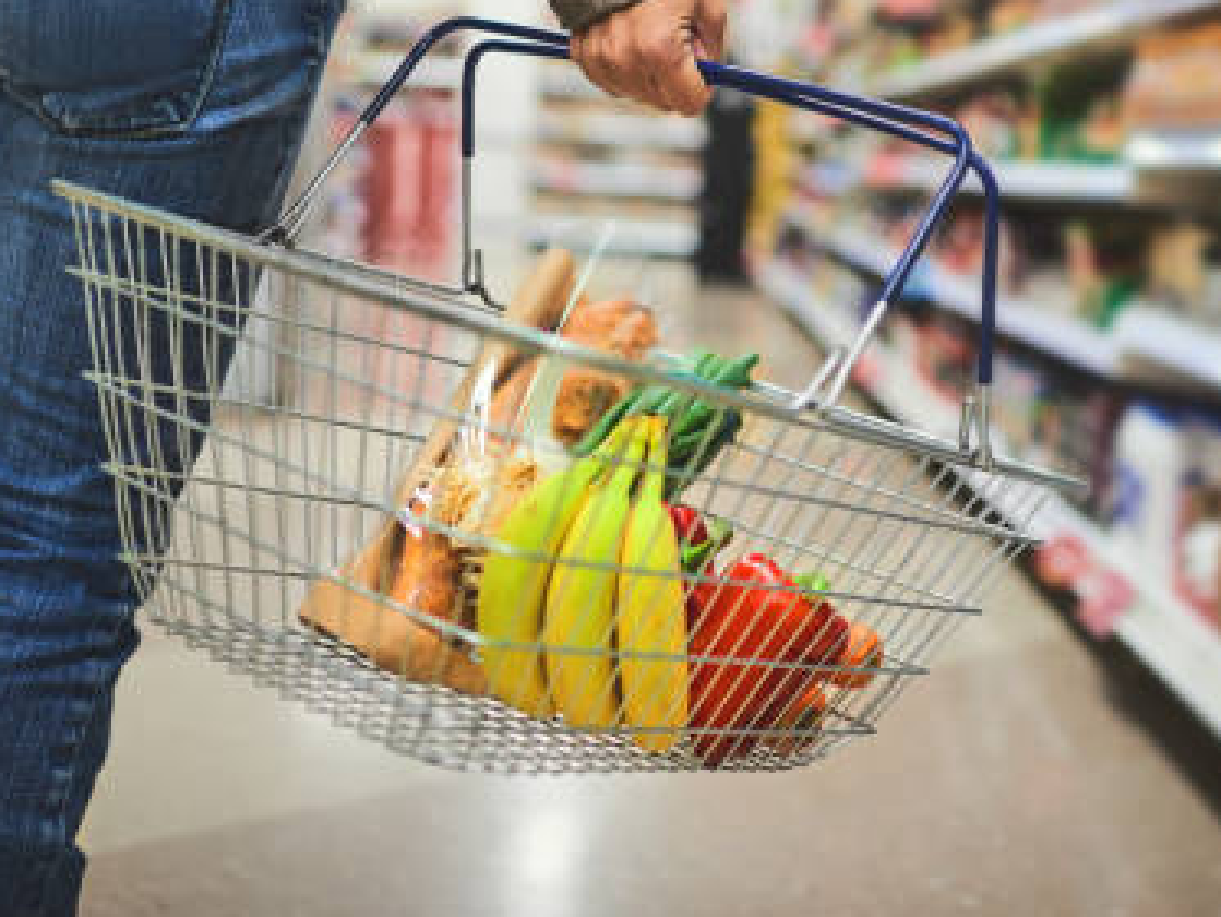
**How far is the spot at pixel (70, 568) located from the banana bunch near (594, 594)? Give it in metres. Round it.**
I get 0.26 meters.

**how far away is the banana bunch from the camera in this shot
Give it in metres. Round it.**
It's roughly 0.89 meters from the lens.

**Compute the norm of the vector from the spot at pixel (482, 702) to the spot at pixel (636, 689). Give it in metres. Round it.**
I get 0.08 meters.

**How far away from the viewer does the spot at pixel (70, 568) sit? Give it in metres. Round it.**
I'd estimate 0.96 meters.

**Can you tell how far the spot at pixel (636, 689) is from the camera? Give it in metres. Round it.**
Estimated at 0.91 meters.

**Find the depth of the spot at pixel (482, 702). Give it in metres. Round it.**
Close to 0.95 meters.

